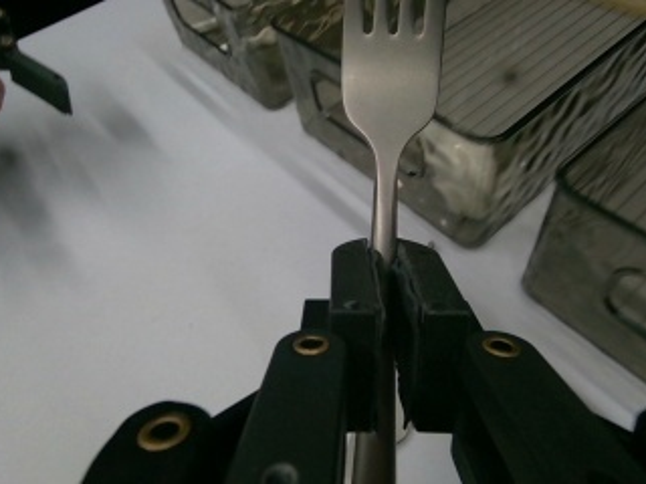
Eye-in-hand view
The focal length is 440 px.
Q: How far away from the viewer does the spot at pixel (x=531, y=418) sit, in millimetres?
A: 52 mm
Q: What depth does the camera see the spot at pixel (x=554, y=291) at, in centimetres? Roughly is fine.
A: 19 cm
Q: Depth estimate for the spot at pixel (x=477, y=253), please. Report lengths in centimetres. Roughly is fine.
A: 22 cm
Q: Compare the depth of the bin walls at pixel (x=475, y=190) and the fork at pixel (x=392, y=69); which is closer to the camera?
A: the fork
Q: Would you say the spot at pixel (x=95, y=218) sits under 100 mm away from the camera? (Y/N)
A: N
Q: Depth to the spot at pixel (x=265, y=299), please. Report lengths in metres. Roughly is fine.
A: 0.23 m
